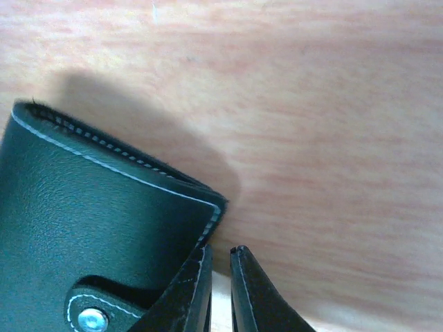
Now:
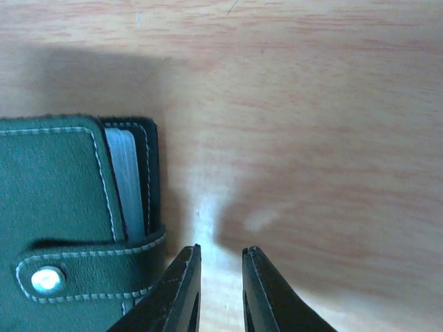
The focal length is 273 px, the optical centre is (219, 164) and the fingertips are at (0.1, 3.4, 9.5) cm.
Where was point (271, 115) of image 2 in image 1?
[312, 124]
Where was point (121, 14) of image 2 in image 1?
[134, 7]
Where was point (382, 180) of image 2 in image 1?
[438, 195]
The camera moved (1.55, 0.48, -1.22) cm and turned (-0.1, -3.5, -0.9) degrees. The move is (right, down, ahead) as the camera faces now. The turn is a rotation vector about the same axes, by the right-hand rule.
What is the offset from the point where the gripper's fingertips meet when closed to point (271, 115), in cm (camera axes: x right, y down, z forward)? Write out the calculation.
In image 1: (312, 124)
Lens distortion: small
Corrected for the turn = (312, 124) rotated by (0.1, 3.5, 0.9) degrees = (332, 124)
Disparity in x = 332 - 271 = 61 px
Pixels from centre = 332 - 219 = 113 px
Depth = (focal length * move right - pixels from centre * move ahead) / disparity = (273 * 1.55 - 113 * (-1.22)) / 61 = (423.15 - (-137.86)) / 61 = 561.01 / 61 = 9.2 cm
Right of the camera = (x - centre x) * depth / focal length = (271 - 219) * 9.2 / 273 = 1.8 cm
Down from the camera = (y - centre y) * depth / focal length = (115 - 164) * 9.2 / 273 = -1.7 cm
Offset = (right, down, depth) - fingertips = (1.8, -1.7, 9.2) - (0.1, 3.4, 9.5) = (1.7, -5.1, -0.3) cm
Between the fingers? no
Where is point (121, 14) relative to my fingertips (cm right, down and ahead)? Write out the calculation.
In image 1: (134, 7)
Lens distortion: small
Corrected for the turn = (134, 7) rotated by (0.1, 3.5, 0.9) degrees = (154, 8)
Disparity in x = 154 - 121 = 33 px
Pixels from centre = 154 - 219 = -65 px
Depth = (focal length * move right - pixels from centre * move ahead) / disparity = (273 * 1.55 - (-65) * (-1.22)) / 33 = (423.15 - 79.3) / 33 = 343.85 / 33 = 10.4 cm
Right of the camera = (x - centre x) * depth / focal length = (121 - 219) * 10.4 / 273 = -3.7 cm
Down from the camera = (y - centre y) * depth / focal length = (14 - 164) * 10.4 / 273 = -5.7 cm
Offset = (right, down, depth) - fingertips = (-3.7, -5.7, 10.4) - (0.1, 3.4, 9.5) = (-3.8, -9.1, 0.9) cm
Between the fingers? no
